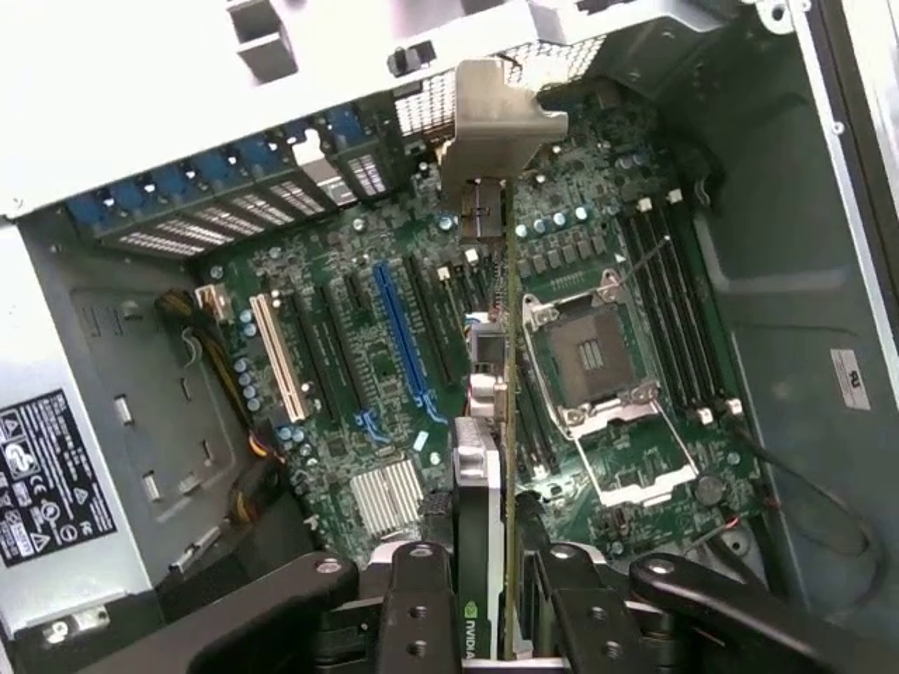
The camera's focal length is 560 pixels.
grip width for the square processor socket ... 0.048 m
